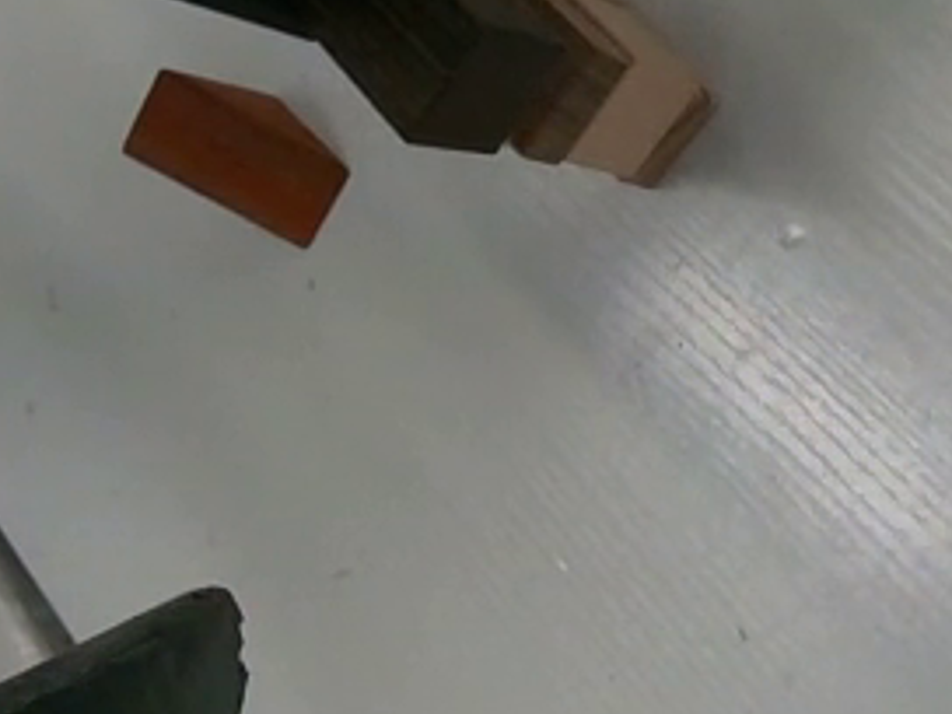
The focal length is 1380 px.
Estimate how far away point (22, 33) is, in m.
0.488
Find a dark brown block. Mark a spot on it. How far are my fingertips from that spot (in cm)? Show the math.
Where the fingertips would meet: at (630, 626), depth ≈ 14.9 cm
Dark brown block: at (236, 145), depth ≈ 39.6 cm
Forward = object depth - fingertip depth = 39.6 - 14.9 = 24.7 cm
Right of the fingertips ≈ -12.3 cm
Down from the fingertips ≈ -10.8 cm
Total distance = sqrt(forward^2 + right^2 + down^2) = sqrt(24.7^2 + (-12.3)^2 + (-10.8)^2) = 29.6 cm
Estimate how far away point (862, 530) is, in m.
0.328
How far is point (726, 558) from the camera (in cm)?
34.7
